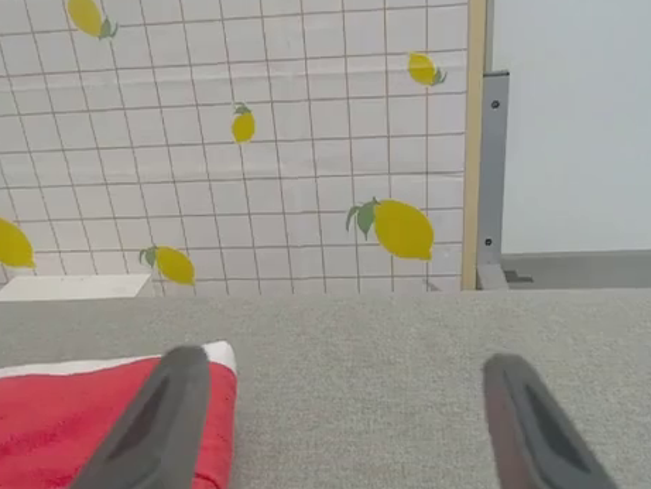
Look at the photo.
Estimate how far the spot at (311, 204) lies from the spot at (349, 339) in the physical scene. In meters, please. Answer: 0.564 m.
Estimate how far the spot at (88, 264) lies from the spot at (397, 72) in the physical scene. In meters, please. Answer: 0.526 m.
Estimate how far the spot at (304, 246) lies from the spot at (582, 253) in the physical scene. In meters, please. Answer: 0.464 m.
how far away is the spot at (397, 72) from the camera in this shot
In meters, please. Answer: 0.874 m.
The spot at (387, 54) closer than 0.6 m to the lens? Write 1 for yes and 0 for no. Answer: 0
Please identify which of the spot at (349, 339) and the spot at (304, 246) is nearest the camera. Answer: The spot at (349, 339).
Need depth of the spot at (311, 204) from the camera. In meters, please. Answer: 0.955 m.
